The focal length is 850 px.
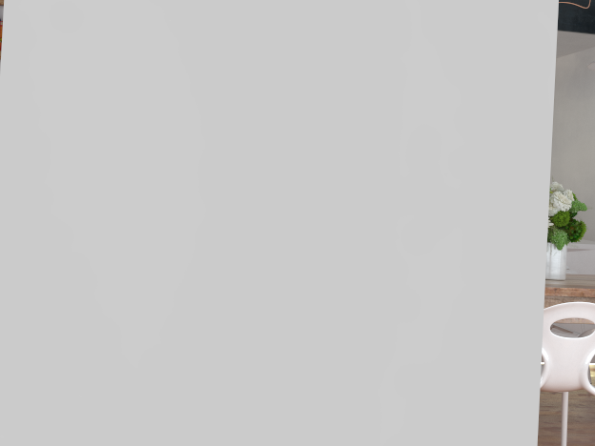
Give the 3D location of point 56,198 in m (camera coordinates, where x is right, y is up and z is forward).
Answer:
(-0.31, 0.03, 1.10)

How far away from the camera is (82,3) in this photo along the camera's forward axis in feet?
3.60

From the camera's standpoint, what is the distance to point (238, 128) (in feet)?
3.79

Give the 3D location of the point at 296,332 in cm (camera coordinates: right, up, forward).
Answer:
(0, -15, 118)

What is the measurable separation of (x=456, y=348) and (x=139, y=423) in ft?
1.52

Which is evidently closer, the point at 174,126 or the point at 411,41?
the point at 174,126

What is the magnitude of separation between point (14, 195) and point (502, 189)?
691 millimetres

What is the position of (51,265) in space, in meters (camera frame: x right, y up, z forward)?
(-0.32, -0.06, 1.10)

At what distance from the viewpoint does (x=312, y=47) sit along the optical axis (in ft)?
3.87

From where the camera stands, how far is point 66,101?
3.59ft

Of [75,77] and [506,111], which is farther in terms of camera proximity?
[506,111]

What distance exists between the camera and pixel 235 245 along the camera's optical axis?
1.16m

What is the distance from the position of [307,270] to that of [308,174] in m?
0.13

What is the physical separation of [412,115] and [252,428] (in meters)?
0.49

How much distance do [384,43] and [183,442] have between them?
2.04ft

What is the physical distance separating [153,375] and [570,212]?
308 cm

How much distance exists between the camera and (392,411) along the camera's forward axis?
1219 millimetres

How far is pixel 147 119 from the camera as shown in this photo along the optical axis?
1.12 meters

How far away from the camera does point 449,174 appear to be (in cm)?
123

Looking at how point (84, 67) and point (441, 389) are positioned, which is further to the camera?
point (441, 389)

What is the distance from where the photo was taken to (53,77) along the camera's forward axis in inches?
42.9
